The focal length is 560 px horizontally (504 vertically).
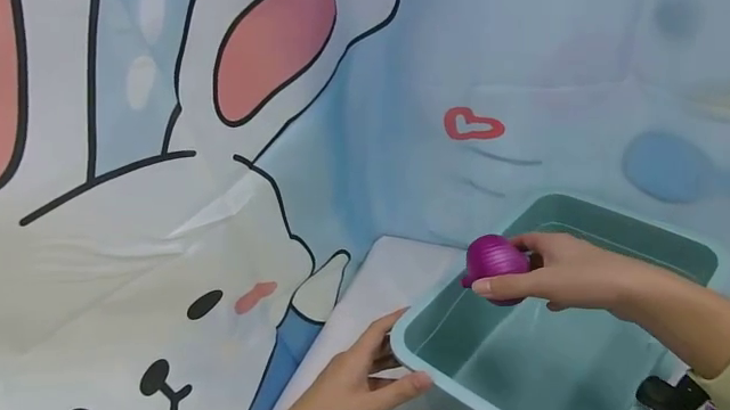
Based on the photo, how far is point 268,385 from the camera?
66.5cm

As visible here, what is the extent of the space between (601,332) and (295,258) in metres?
0.39

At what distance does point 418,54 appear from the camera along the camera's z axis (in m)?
0.60

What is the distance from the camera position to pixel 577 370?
0.64 m

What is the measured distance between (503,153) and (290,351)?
15.05 inches

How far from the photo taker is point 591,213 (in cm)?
65.8

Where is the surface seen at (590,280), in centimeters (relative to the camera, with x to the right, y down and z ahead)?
(17.0, 6.3, 41.0)

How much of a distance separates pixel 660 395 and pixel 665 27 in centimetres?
35.1

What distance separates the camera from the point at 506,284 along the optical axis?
1.539 ft

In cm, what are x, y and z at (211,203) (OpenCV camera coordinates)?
(-13.2, -0.1, 49.5)

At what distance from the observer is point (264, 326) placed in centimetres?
65.3

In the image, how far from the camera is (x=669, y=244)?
0.60 meters

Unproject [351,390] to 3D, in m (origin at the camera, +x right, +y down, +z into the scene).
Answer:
(-0.011, 0.186, 0.504)

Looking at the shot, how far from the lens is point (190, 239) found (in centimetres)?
47.1

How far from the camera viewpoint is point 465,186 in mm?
745
